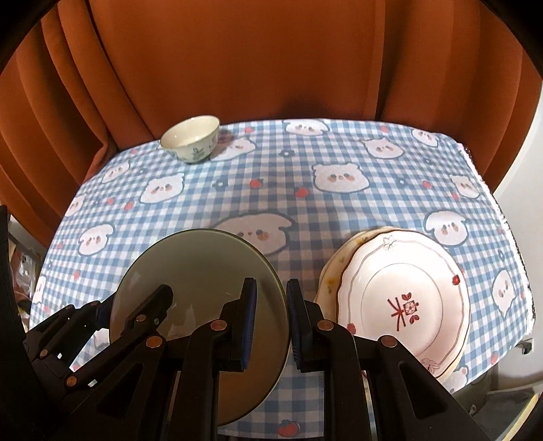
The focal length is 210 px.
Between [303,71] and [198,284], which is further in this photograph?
[303,71]

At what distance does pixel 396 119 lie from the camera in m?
0.42

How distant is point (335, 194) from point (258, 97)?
300 mm

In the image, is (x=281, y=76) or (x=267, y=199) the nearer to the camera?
(x=267, y=199)

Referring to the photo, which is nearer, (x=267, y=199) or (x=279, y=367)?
(x=279, y=367)

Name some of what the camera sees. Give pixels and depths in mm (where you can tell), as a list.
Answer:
- grey plate (200, 271): 132 mm
- bowl (191, 142)

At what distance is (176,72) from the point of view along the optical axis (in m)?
0.33

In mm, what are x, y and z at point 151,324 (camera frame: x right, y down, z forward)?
(-67, 52, 95)

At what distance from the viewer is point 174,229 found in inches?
12.10

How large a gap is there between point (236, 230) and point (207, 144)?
0.586 feet

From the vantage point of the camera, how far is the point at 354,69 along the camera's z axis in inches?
12.78

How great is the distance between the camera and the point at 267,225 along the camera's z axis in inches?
11.72

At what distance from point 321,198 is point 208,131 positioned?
0.893 feet

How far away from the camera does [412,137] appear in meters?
0.41

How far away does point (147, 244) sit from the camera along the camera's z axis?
29.7 centimetres

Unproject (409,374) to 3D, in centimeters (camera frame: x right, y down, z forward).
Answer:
(4.8, 4.9, 4.7)

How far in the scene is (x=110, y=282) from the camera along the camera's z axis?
26.1 centimetres

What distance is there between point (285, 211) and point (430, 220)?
250mm
